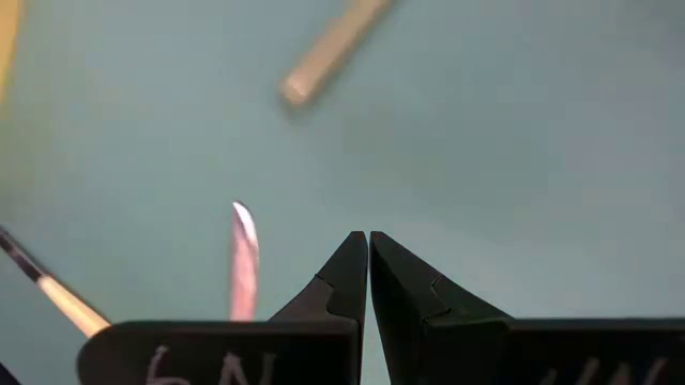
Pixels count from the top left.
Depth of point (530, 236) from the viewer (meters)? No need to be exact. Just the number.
0.17
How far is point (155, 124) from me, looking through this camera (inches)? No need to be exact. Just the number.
9
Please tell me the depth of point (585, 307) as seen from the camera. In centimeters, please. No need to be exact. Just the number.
17
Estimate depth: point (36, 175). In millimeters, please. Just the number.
268
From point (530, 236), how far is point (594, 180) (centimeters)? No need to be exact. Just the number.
4
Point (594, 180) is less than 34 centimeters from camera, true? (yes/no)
Yes.
